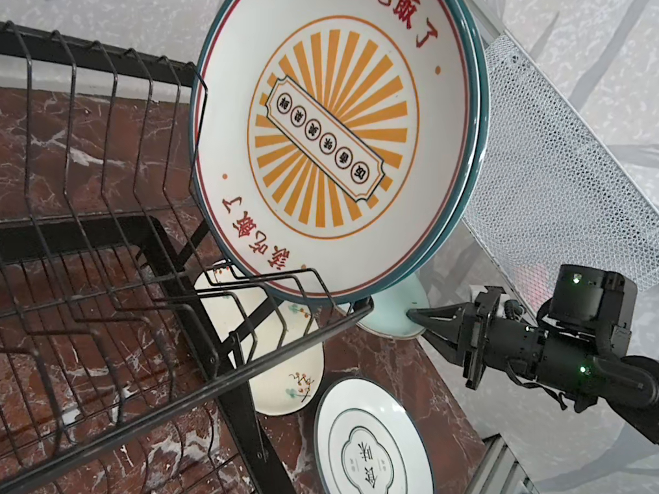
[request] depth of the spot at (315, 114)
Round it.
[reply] 29 centimeters
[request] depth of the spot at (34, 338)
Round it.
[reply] 36 centimeters
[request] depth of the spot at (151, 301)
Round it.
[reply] 47 centimeters
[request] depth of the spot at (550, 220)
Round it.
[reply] 68 centimeters
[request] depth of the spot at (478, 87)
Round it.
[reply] 22 centimeters
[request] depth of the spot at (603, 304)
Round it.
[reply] 47 centimeters
